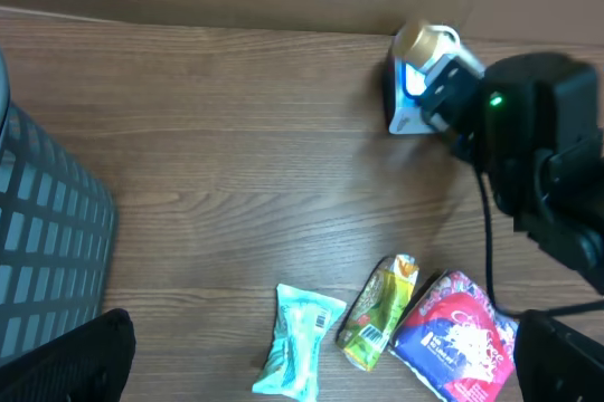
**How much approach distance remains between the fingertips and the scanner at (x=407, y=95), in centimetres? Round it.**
41 centimetres

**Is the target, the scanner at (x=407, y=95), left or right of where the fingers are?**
right

